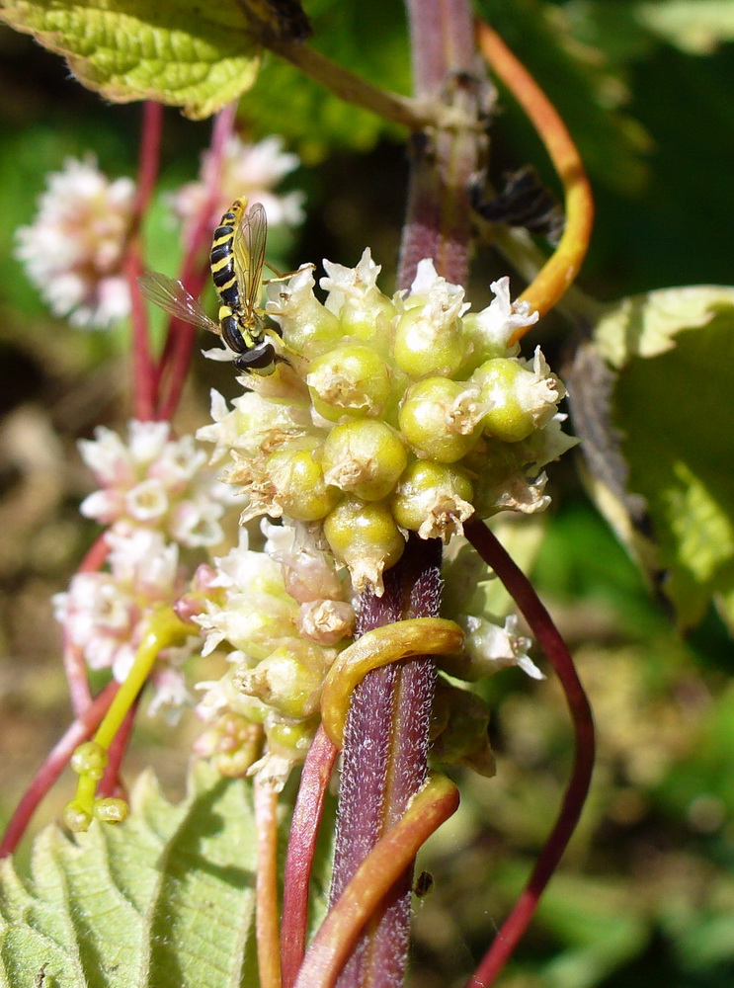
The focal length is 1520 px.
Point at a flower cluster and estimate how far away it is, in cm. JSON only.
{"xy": [390, 416], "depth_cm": 6.8}
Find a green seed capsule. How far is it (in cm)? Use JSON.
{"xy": [365, 540], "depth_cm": 6.6}
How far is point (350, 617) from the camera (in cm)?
7.0
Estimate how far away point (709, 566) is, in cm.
9.6
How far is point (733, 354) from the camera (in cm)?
9.1
